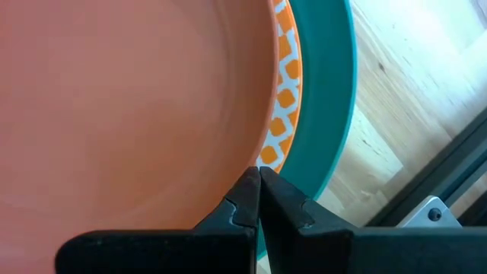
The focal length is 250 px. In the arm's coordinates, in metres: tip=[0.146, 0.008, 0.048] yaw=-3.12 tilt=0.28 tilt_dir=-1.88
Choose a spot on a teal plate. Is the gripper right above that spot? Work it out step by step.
Teal plate: pixel (322, 15)
Spot straight below the gripper: (258, 164)
Offset right in the image ≈ 0.037 m
Offset up in the image ≈ 0.082 m
Image right, in the arm's axes = (cos(yaw), sin(yaw)) = (cos(-3.12), sin(-3.12)) = (-1.000, -0.022)
Image up, in the arm's axes = (-sin(yaw), cos(yaw)) = (0.022, -1.000)
Move = offset right * image right + offset up * image up = 0.037 * (-1.000, -0.022) + 0.082 * (0.022, -1.000) = (-0.035, -0.083) m
Target = tip + move = (0.146, 0.008) + (-0.035, -0.083) = (0.111, -0.075) m
Length of the move = sqrt((-0.035)^2 + (-0.083)^2) = 0.090 m
Lined up (within 0.02 m)? 0.090 >= 0.02, so no
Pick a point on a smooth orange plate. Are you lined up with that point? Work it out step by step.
Smooth orange plate: pixel (139, 78)
Spot straight below the gripper: (258, 164)
Offset right in the image ≈ -0.065 m
Offset up in the image ≈ 0.047 m
Image right, in the arm's axes = (cos(yaw), sin(yaw)) = (cos(-3.12), sin(-3.12)) = (-1.000, -0.022)
Image up, in the arm's axes = (-sin(yaw), cos(yaw)) = (0.022, -1.000)
Move = offset right * image right + offset up * image up = -0.065 * (-1.000, -0.022) + 0.047 * (0.022, -1.000) = (0.066, -0.046) m
Target = tip + move = (0.146, 0.008) + (0.066, -0.046) = (0.212, -0.038) m
Length of the move = sqrt(0.066^2 + (-0.046)^2) = 0.080 m
Lined up (within 0.02 m)? 0.080 >= 0.02, so no
